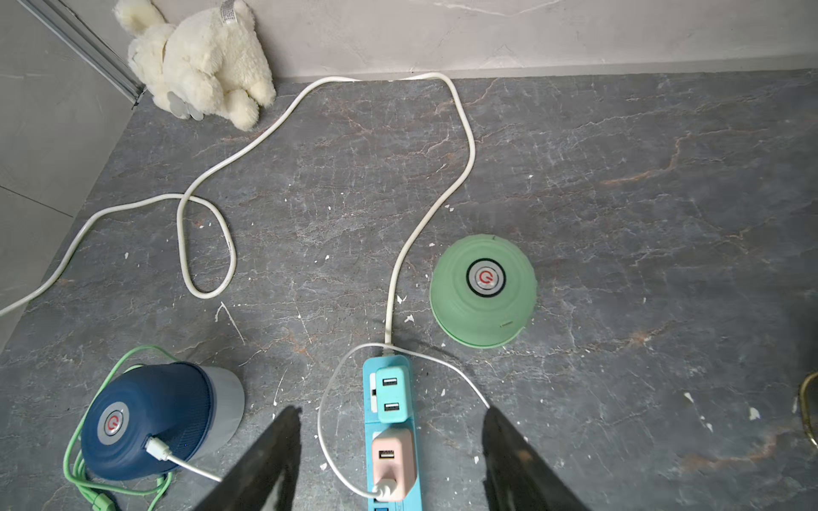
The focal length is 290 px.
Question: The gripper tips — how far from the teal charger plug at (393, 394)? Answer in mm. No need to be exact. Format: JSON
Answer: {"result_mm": 153}

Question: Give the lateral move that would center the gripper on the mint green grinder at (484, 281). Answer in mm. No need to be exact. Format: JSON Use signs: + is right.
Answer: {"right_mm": 67}

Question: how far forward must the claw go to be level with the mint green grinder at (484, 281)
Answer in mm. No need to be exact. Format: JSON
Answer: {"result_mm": 125}

